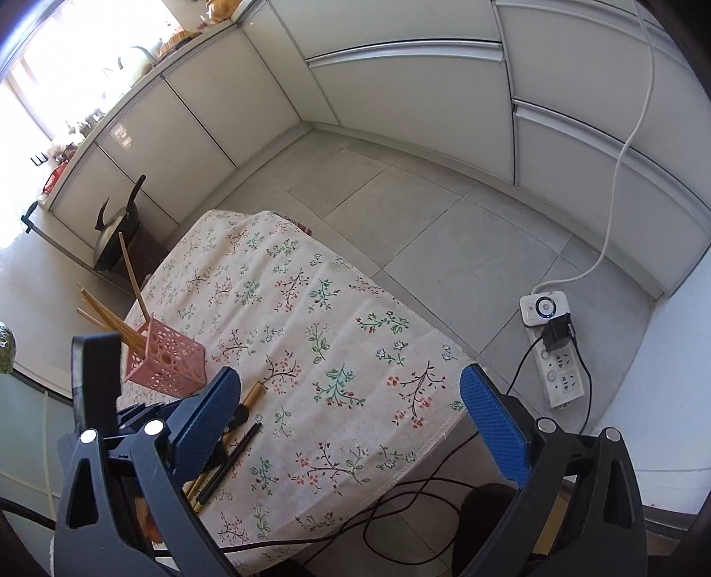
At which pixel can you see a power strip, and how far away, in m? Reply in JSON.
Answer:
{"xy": [556, 369], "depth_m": 0.355}

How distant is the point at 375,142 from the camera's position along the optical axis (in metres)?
0.926

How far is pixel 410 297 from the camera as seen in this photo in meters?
0.579

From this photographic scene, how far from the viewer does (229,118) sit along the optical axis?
979 mm

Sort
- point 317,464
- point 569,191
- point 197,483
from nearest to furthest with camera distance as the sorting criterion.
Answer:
point 317,464
point 197,483
point 569,191

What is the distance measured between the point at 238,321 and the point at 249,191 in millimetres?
1011

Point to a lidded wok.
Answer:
(113, 235)

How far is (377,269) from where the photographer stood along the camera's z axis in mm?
648

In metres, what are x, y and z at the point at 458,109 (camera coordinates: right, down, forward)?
(0.229, -0.393, 0.456)

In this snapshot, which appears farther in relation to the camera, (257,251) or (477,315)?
(477,315)

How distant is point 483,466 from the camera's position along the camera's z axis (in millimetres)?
355

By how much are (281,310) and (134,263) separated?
96.5 centimetres

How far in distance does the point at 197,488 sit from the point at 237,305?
27.2cm

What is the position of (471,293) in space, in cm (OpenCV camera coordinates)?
(24.6, 0.1, 52.3)

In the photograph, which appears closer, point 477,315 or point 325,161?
point 477,315

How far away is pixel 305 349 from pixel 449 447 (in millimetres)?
322

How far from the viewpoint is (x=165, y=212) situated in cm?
106.5

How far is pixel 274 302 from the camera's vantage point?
347 millimetres

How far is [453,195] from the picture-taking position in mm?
666
